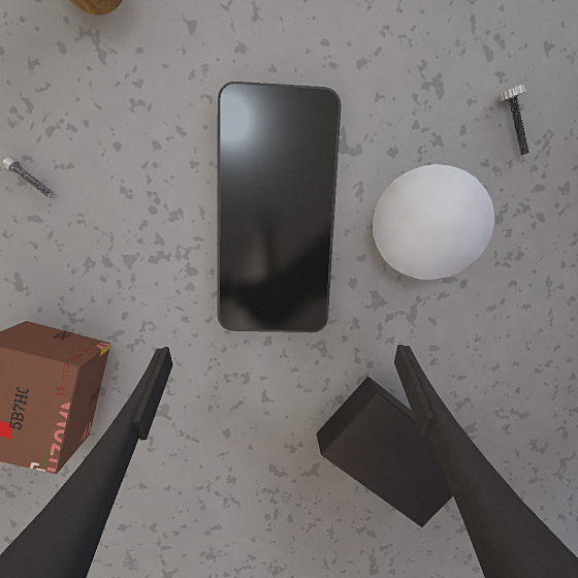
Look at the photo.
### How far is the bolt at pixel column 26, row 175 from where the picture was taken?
About 22.1 cm.

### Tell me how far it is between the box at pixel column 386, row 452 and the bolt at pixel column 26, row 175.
About 29.6 cm.

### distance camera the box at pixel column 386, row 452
About 24.8 cm.

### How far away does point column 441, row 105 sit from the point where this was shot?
About 23.2 cm.

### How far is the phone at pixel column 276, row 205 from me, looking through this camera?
About 23.0 cm.

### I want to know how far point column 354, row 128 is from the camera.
About 23.2 cm.

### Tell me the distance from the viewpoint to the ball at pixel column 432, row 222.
About 18.1 cm.

